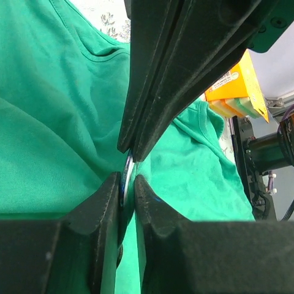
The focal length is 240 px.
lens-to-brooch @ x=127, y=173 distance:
0.124 m.
